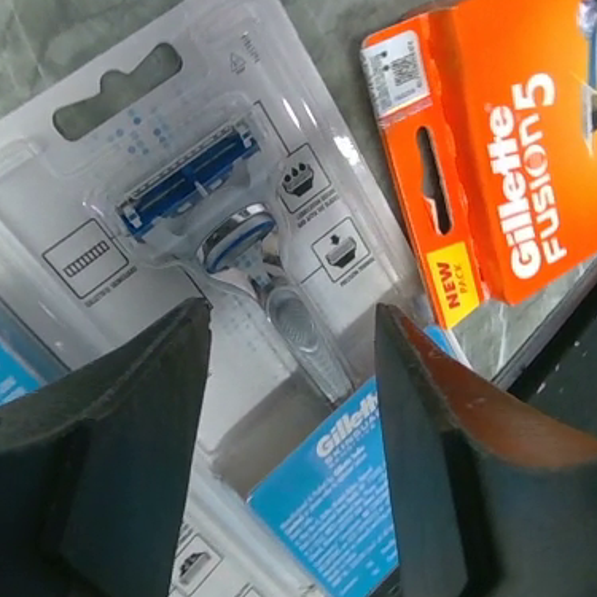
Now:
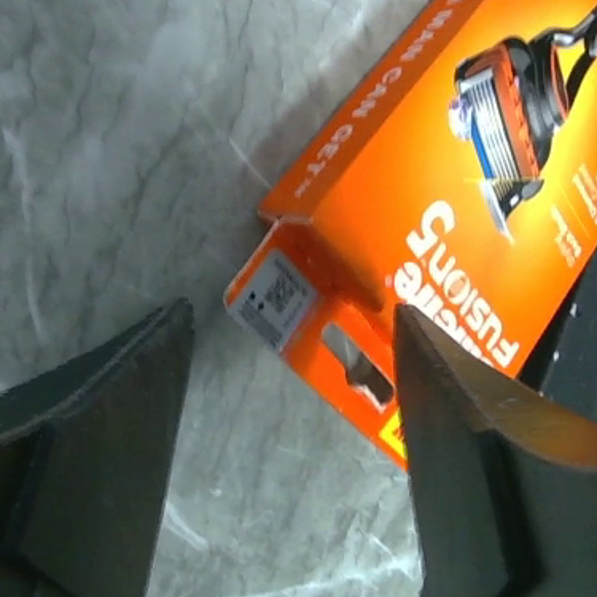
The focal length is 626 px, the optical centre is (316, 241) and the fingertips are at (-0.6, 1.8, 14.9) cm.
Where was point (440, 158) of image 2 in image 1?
[560, 38]
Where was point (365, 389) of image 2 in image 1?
[432, 203]
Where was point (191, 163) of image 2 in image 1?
out of view
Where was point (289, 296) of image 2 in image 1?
[408, 78]
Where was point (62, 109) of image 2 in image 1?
out of view
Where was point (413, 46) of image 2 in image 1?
out of view
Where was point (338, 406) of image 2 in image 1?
[406, 202]
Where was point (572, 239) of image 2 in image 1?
out of view
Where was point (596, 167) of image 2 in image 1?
out of view
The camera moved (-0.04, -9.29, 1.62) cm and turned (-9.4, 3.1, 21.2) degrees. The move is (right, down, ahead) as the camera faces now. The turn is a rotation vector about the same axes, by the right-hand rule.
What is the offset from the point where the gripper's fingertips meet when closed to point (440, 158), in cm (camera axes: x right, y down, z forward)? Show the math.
Same point in image 1: (560, 38)
Lens distortion: small
Corrected for the turn = (560, 38) rotated by (9.4, -3.1, -21.2) degrees = (426, -152)
Parallax in y = -152 - 158 = -310 px
Pixels from centre = -152 - 241 = -393 px
Depth = (focal length * move down - pixels from centre * move ahead) / parallax = (626 * (-9.29) - (-393) * 1.62) / (-310) = (-5815.54 - (-636.66)) / (-310) = -5178.88 / (-310) = 16.7 cm
Right of the camera = (x - centre x) * depth / focal length = (440 - 316) * 16.7 / 626 = 3.3 cm
Down from the camera = (y - centre y) * depth / focal length = (158 - 241) * 16.7 / 626 = -2.2 cm
From the fingertips = (right, down, depth) - fingertips = (3.3, -2.2, 16.7) - (-0.6, 1.8, 14.9) = (3.9, -4.0, 1.8) cm
Is that point where the fingertips would close? no
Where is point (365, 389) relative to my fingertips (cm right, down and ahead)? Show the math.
Same point in image 1: (432, 203)
Lens distortion: small
Corrected for the turn = (432, 203) rotated by (9.4, -3.1, -21.2) degrees = (360, 67)
Parallax in y = 67 - 389 = -322 px
Pixels from centre = 67 - 241 = -174 px
Depth = (focal length * move down - pixels from centre * move ahead) / parallax = (626 * (-9.29) - (-174) * 1.62) / (-322) = (-5815.54 - (-281.88)) / (-322) = -5533.66 / (-322) = 17.2 cm
Right of the camera = (x - centre x) * depth / focal length = (365 - 316) * 17.2 / 626 = 1.3 cm
Down from the camera = (y - centre y) * depth / focal length = (389 - 241) * 17.2 / 626 = 4.1 cm
From the fingertips = (right, down, depth) - fingertips = (1.3, 4.1, 17.2) - (-0.6, 1.8, 14.9) = (1.9, 2.3, 2.3) cm
Is that point where the fingertips would close? no
